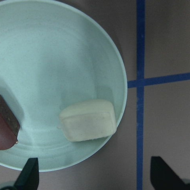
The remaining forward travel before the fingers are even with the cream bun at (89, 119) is 4.0 centimetres.
